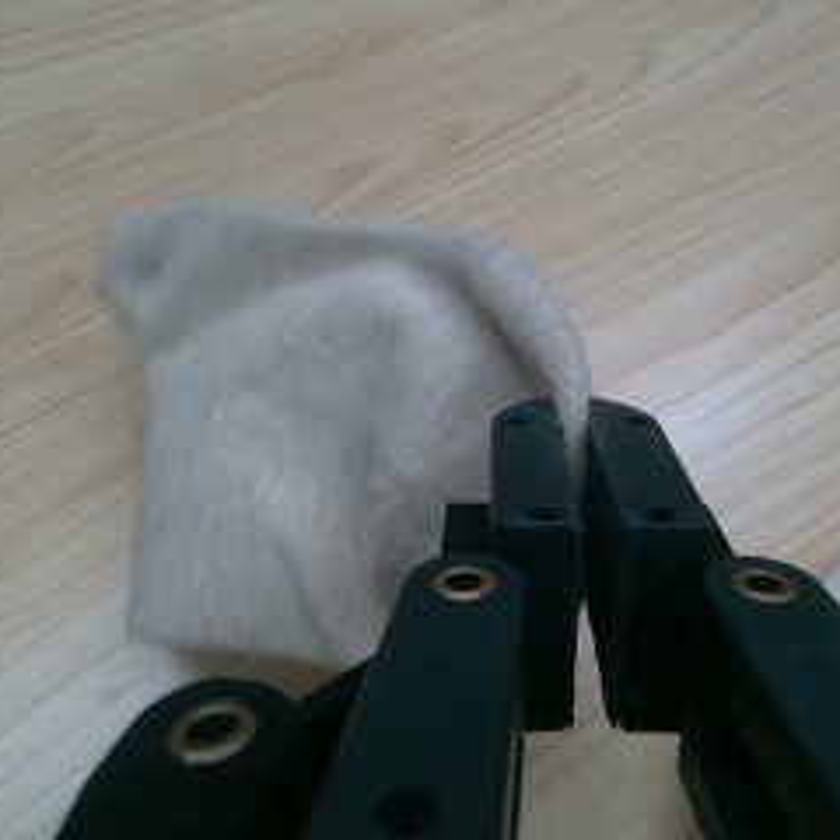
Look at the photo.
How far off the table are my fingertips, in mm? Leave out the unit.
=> 54
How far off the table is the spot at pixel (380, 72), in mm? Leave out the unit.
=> 0
